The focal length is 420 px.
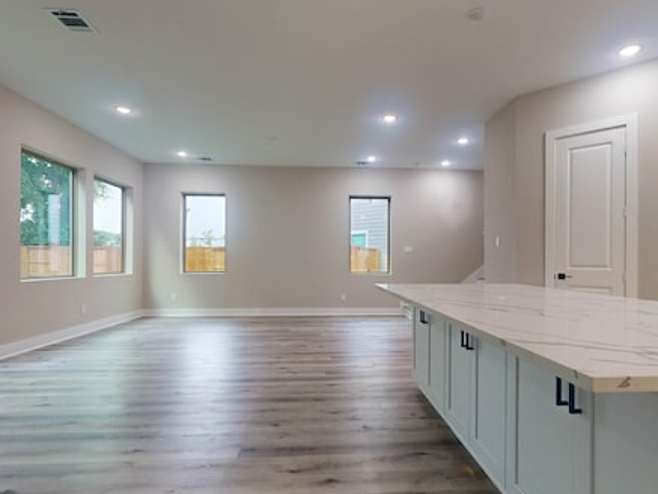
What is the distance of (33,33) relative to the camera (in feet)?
10.9

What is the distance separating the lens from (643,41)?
2.94 m

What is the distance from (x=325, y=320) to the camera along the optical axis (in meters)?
7.01

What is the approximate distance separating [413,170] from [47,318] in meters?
5.88

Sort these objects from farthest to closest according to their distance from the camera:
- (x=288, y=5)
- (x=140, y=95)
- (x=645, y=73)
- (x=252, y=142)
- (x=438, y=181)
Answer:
(x=438, y=181) → (x=252, y=142) → (x=140, y=95) → (x=645, y=73) → (x=288, y=5)

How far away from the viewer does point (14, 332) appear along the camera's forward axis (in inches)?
182

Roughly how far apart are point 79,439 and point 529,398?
241 cm

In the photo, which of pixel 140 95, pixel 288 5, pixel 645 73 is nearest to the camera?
pixel 288 5

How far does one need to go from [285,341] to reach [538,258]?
3.09m

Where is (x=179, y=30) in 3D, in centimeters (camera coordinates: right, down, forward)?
(-105, -155, 315)

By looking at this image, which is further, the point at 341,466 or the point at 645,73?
the point at 645,73

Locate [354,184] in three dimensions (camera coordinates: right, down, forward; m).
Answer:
(0.51, -1.15, 7.71)

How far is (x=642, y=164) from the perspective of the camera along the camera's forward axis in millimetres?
3277

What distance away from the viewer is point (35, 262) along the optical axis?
16.6 ft

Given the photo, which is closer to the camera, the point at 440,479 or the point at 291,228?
the point at 440,479

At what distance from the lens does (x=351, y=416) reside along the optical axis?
2671 millimetres

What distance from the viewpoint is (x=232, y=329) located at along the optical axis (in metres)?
6.18

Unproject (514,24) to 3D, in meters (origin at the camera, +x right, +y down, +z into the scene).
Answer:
(1.30, -1.55, 2.81)

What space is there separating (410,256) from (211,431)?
225 inches

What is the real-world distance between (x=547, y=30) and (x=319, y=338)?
407 centimetres

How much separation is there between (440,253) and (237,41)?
18.0 feet

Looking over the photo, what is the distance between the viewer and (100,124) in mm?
5499

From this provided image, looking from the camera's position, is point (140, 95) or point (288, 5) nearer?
point (288, 5)
